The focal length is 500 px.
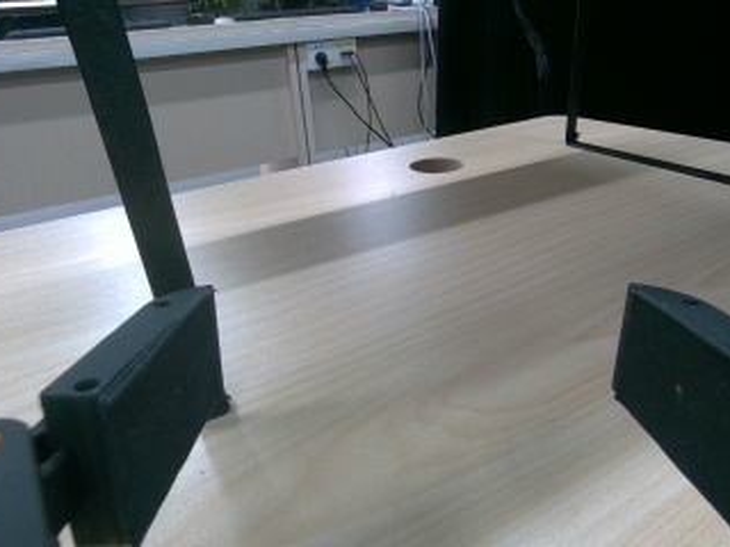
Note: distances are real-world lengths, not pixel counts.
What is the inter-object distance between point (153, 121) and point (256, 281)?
4.045 feet

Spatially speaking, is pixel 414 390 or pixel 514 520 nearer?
pixel 514 520

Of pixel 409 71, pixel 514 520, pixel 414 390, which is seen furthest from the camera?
pixel 409 71

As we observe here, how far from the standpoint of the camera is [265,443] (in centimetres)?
15.6

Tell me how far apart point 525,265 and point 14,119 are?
1.334 metres

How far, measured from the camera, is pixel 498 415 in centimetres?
15.8

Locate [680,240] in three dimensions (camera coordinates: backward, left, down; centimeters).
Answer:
(-25.5, -16.7, -1.7)

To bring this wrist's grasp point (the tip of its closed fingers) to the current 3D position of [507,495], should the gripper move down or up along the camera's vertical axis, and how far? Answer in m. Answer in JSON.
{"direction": "down", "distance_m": 0.053}

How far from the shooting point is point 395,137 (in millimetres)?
1702

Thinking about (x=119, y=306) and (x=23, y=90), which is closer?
(x=119, y=306)

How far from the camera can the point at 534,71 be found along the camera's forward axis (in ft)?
4.312

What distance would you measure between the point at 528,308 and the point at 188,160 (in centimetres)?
133.7

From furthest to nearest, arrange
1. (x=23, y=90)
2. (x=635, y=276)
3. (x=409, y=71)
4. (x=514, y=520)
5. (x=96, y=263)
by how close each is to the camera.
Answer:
1. (x=409, y=71)
2. (x=23, y=90)
3. (x=96, y=263)
4. (x=635, y=276)
5. (x=514, y=520)

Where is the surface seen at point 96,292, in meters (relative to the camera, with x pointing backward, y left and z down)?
(-0.248, 0.132, 0.010)

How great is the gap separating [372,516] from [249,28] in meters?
1.474

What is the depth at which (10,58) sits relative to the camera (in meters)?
1.110

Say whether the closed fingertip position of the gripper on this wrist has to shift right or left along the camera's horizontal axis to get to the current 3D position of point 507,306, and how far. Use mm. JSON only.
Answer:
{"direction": "right", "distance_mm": 49}

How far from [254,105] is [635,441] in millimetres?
1421

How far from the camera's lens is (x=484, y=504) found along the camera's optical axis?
13.1cm

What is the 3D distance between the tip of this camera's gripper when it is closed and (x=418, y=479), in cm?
5.7

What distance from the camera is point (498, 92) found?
1.365m

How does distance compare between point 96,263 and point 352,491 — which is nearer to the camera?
point 352,491

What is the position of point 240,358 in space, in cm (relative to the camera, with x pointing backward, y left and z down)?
(-19.4, 4.8, 3.3)

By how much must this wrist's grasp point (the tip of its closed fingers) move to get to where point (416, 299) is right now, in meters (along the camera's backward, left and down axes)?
(-0.109, -0.011, 0.004)

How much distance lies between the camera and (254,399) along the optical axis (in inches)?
6.82

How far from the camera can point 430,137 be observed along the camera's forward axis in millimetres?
1757

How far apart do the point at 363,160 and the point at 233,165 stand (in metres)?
1.118
